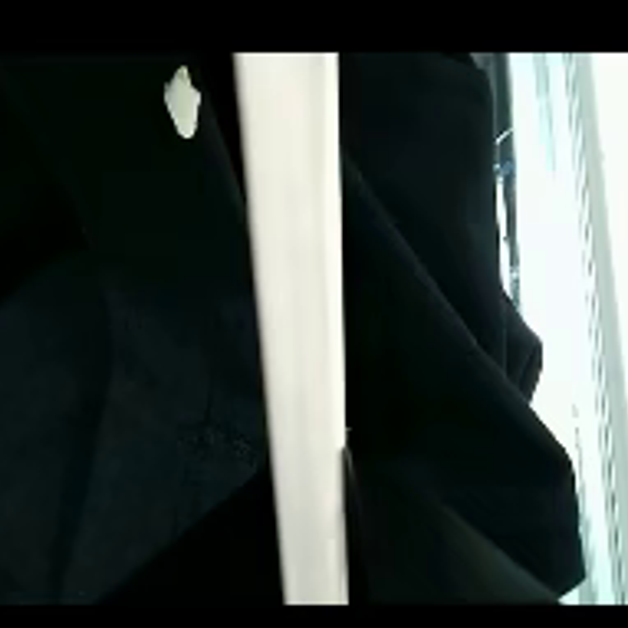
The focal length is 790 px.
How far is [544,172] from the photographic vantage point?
1.284 ft

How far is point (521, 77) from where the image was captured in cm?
40.0

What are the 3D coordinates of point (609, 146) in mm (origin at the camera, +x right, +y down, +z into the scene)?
(149, -85, 402)

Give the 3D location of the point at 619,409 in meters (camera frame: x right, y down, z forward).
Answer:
(0.143, 0.045, 0.369)

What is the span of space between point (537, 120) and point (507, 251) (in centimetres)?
7.2

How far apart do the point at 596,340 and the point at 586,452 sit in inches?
2.11

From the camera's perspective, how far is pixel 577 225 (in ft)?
1.272

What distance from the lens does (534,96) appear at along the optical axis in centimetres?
39.9

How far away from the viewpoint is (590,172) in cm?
39.6

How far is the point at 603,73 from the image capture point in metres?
0.412

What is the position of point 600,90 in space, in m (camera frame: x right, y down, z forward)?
(0.146, -0.114, 0.409)

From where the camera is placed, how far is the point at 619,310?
0.381 meters

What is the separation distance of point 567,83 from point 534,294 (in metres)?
0.114

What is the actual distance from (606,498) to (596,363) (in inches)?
2.46

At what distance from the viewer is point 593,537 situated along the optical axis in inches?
13.82

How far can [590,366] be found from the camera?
0.371m

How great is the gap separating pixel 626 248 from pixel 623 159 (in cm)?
4.7
